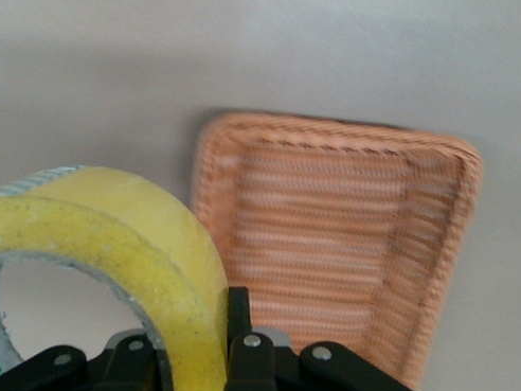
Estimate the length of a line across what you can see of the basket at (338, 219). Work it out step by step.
Real size: about 24.8 cm
Edges: (193, 188), (452, 268)
Apparent size = sqrt((452 - 193)^2 + (268 - 188)^2) = 271 px
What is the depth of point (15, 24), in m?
0.38
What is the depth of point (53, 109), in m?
0.40
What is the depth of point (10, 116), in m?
0.40
